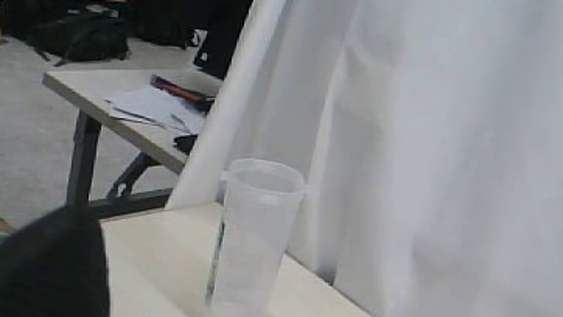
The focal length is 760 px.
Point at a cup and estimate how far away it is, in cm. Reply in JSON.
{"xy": [265, 191], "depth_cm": 78.5}
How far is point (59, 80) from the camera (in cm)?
152.0
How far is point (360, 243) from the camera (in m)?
0.96
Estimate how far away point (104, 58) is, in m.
4.48
